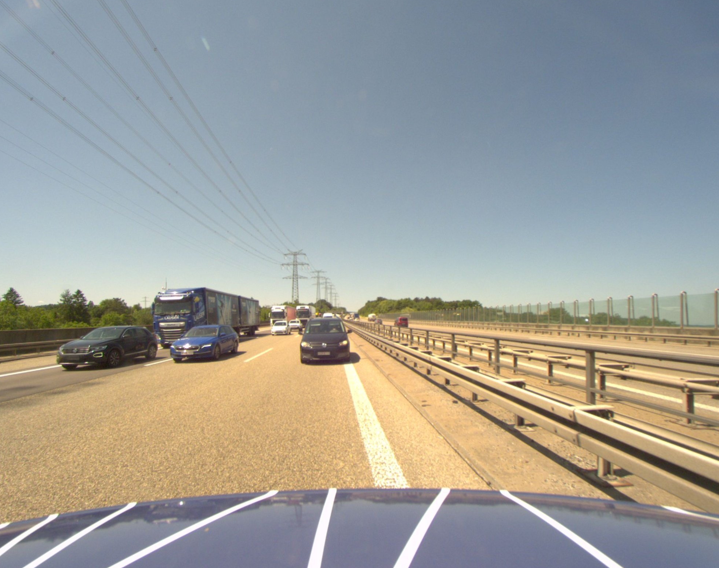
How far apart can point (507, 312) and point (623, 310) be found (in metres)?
18.5

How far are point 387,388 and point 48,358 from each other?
18982 mm

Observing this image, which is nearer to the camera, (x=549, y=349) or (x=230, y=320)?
(x=549, y=349)

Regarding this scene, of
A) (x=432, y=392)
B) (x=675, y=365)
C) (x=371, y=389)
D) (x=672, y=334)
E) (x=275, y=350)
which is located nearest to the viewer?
(x=432, y=392)

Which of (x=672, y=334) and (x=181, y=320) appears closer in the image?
(x=181, y=320)

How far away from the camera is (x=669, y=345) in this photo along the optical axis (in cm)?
2362

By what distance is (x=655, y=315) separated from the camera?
2642 centimetres

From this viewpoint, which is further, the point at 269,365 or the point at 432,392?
the point at 269,365

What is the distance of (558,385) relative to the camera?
7.92 m

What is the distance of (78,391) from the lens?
7.82 meters

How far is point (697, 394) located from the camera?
185 inches

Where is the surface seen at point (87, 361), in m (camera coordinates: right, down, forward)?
(-9.38, 2.61, 10.48)

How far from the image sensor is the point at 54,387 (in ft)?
27.5

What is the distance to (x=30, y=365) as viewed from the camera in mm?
13350

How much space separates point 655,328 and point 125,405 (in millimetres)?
33321

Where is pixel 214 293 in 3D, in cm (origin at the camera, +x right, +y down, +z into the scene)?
(-1064, 69, 2338)

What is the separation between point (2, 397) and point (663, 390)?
13321 mm

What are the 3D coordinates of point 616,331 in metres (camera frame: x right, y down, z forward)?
(21.30, 4.16, 29.63)

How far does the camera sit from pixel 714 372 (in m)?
11.8

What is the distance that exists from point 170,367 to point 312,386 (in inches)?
289

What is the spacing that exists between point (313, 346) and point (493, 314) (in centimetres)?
4663

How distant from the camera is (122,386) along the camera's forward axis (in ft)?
27.4

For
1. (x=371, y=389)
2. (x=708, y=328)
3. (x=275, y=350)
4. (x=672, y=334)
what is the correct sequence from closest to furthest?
(x=371, y=389), (x=275, y=350), (x=708, y=328), (x=672, y=334)
